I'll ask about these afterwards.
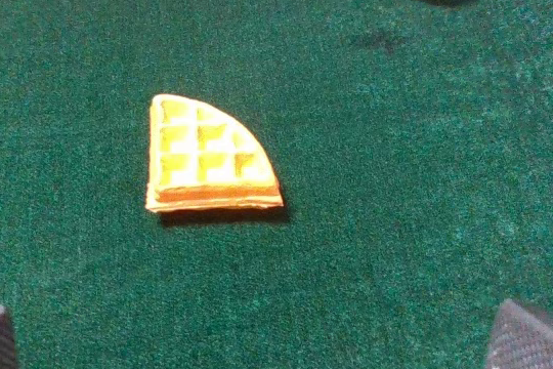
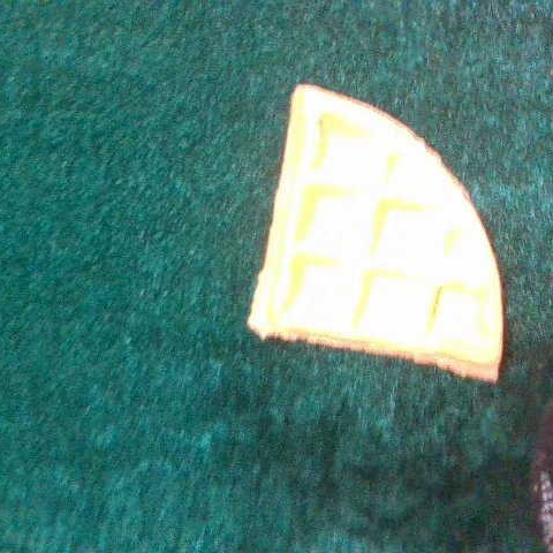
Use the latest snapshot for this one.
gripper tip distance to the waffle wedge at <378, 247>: 119mm
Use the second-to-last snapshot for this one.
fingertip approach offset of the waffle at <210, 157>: 272mm
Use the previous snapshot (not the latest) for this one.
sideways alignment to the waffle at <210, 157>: left 15mm
